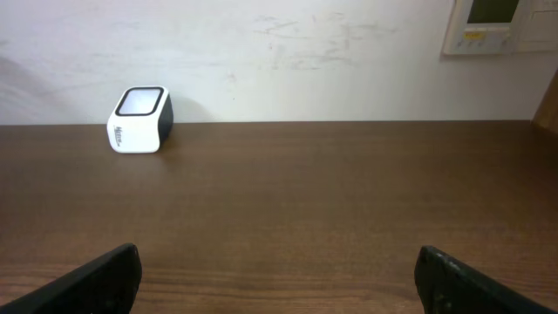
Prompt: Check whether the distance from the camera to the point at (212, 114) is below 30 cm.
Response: no

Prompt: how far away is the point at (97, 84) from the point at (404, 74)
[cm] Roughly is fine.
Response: Close to 65 cm.

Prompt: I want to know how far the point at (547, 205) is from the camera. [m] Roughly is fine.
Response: The point at (547, 205) sits about 0.37 m away.

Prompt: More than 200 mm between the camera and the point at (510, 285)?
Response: yes

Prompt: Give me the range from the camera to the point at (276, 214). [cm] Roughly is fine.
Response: Maybe 37 cm.

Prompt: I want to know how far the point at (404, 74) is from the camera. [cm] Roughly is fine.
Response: The point at (404, 74) sits about 58 cm away.

